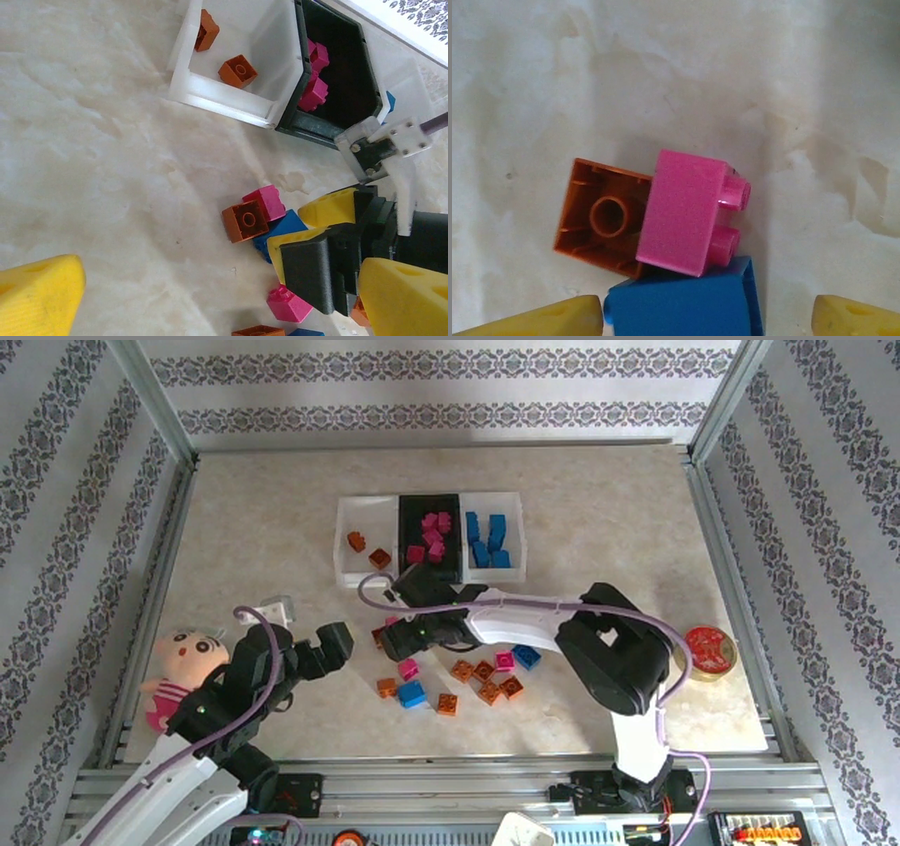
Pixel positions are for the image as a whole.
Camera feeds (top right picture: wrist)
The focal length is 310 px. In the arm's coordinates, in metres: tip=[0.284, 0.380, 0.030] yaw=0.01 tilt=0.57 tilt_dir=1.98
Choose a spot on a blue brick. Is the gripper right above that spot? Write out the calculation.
Blue brick: at (685, 329)
Spot straight below the gripper: (707, 311)
Error right in the image ≈ -0.003 m
Error up in the image ≈ -0.002 m
Image right, in the arm's axes = (cos(yaw), sin(yaw)) = (cos(0.01), sin(0.01)) = (1.000, 0.010)
Image up, in the arm's axes = (-sin(yaw), cos(yaw)) = (-0.010, 1.000)
Move = error right × image right + error up × image up = -0.003 × (1.000, 0.010) + (-0.002) × (-0.010, 1.000) = (-0.003, -0.002) m
Goal = tip + move = (0.284, 0.380) + (-0.003, -0.002) = (0.281, 0.378) m
Length of the move = √((-0.003)² + (-0.002)²) = 0.004 m
Lined up (within 0.02 m)? 0.004 < 0.02, so yes
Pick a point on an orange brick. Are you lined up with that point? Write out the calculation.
Orange brick: at (604, 213)
Spot straight below the gripper: (707, 311)
Error right in the image ≈ -0.036 m
Error up in the image ≈ 0.029 m
Image right, in the arm's axes = (cos(yaw), sin(yaw)) = (cos(0.01), sin(0.01)) = (1.000, 0.010)
Image up, in the arm's axes = (-sin(yaw), cos(yaw)) = (-0.010, 1.000)
Move = error right × image right + error up × image up = -0.036 × (1.000, 0.010) + 0.029 × (-0.010, 1.000) = (-0.036, 0.029) m
Goal = tip + move = (0.284, 0.380) + (-0.036, 0.029) = (0.248, 0.409) m
Length of the move = √((-0.036)² + 0.029²) = 0.046 m
Lined up (within 0.02 m)? 0.046 ≥ 0.02, so no
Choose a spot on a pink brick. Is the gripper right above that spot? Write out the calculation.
Pink brick: at (689, 213)
Spot straight below the gripper: (707, 311)
Error right in the image ≈ -0.002 m
Error up in the image ≈ 0.029 m
Image right, in the arm's axes = (cos(yaw), sin(yaw)) = (cos(0.01), sin(0.01)) = (1.000, 0.010)
Image up, in the arm's axes = (-sin(yaw), cos(yaw)) = (-0.010, 1.000)
Move = error right × image right + error up × image up = -0.002 × (1.000, 0.010) + 0.029 × (-0.010, 1.000) = (-0.002, 0.029) m
Goal = tip + move = (0.284, 0.380) + (-0.002, 0.029) = (0.282, 0.409) m
Length of the move = √((-0.002)² + 0.029²) = 0.029 m
Lined up (within 0.02 m)? 0.029 ≥ 0.02, so no
